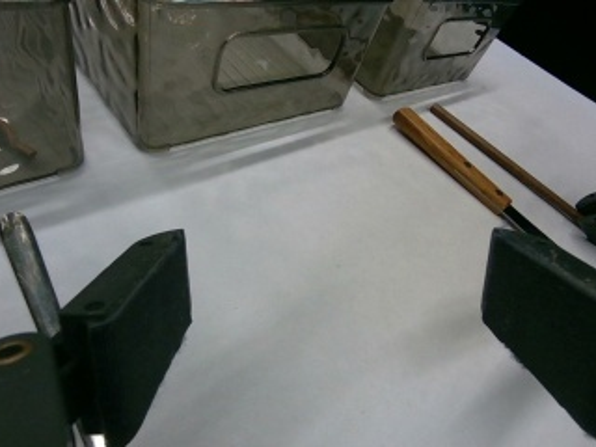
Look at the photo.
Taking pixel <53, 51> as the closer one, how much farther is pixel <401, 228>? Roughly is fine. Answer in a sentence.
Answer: How much farther pixel <401, 228> is than pixel <53, 51> from the camera: 8 centimeters.
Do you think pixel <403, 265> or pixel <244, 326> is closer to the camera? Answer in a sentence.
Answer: Comparing pixel <403, 265> with pixel <244, 326>, the nearer to the camera is pixel <244, 326>.
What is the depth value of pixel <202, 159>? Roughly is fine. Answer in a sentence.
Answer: Relative to the camera, pixel <202, 159> sits at a depth of 21 centimeters.
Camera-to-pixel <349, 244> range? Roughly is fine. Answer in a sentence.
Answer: The range from the camera to pixel <349, 244> is 20 centimeters.
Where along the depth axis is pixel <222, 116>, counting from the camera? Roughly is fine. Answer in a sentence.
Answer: From where the picture was taken, pixel <222, 116> is about 21 centimeters away.
